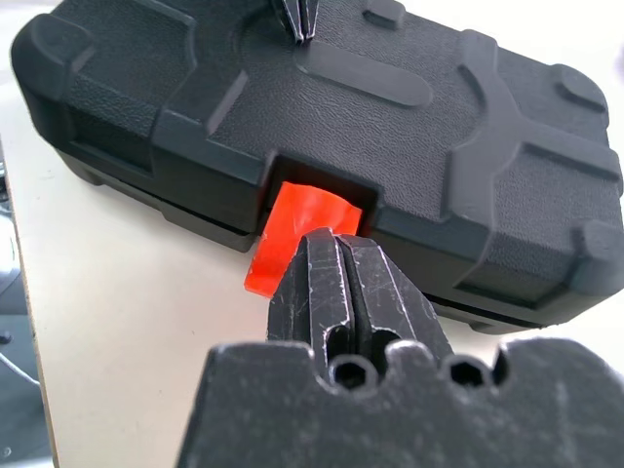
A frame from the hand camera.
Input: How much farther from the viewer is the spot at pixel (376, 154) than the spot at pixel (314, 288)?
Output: around 6.4 centimeters
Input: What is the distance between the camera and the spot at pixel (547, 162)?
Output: around 14.8 centimeters
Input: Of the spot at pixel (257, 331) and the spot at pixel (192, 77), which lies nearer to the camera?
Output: the spot at pixel (192, 77)
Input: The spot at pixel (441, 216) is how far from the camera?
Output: around 12.5 centimeters
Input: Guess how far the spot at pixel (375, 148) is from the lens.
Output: around 13.5 centimeters
